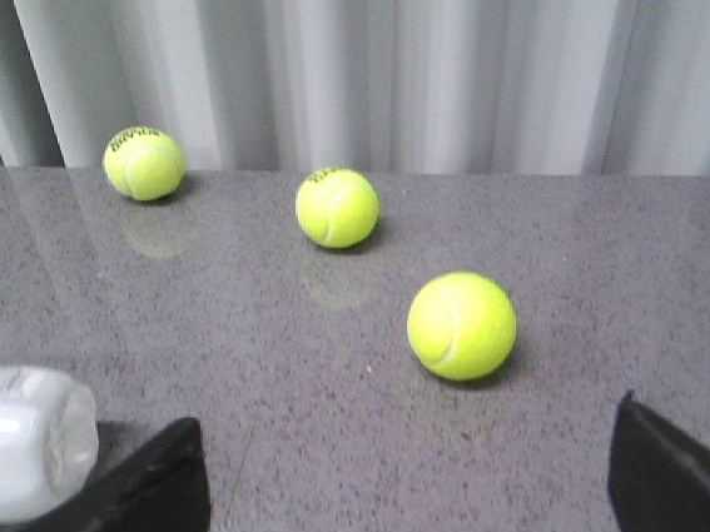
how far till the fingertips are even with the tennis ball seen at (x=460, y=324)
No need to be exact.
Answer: ~0.23 metres
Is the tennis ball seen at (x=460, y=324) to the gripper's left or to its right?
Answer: right
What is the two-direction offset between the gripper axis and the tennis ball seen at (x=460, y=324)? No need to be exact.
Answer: 0.03 metres to the right, 0.07 metres down
